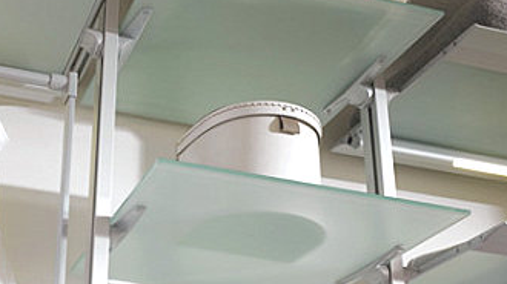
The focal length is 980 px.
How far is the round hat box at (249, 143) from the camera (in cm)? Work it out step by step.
Edge pixels: (176, 146), (321, 169)
Physical size ≈ 19.2 cm
Size in the image = √((321 − 176)² + (169 − 146)²) = 147 px
Distance = focal length × physical size ÷ size in the image = 980 × 19.2 ÷ 147 = 128.0 cm
